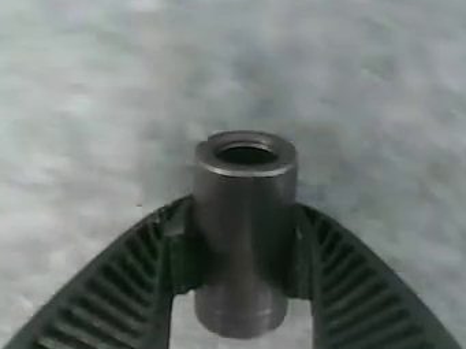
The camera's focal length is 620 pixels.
i need the depth for the dark cylindrical metal sleeve
I need it in cm. Answer: 10.6
From this photo, how wide is the dark cylindrical metal sleeve, in cm? Answer: 1.7
From the image, estimate how long the dark cylindrical metal sleeve really is. I need it in cm. Answer: 3.9
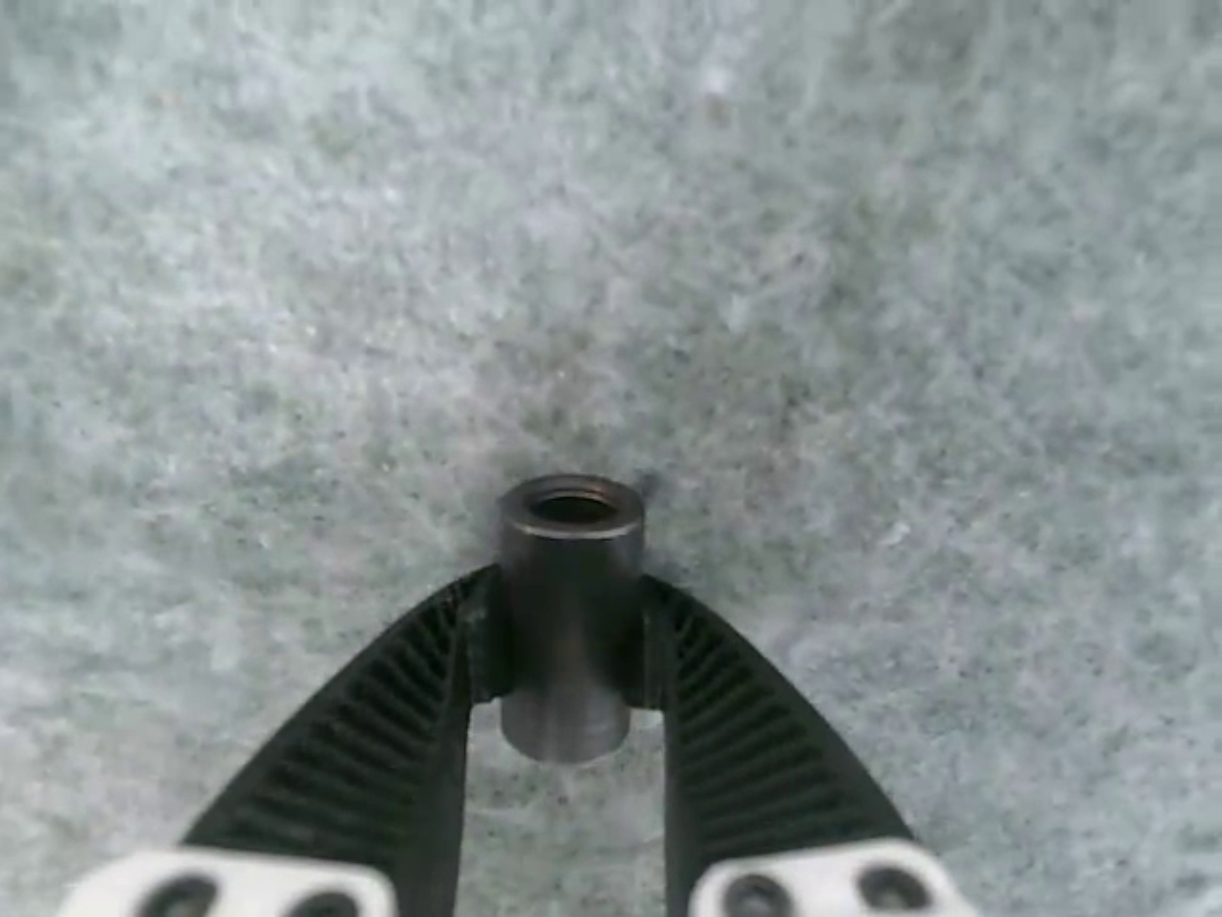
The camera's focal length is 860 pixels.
i need the depth for the dark cylindrical metal sleeve
I need it in cm. Answer: 10.6
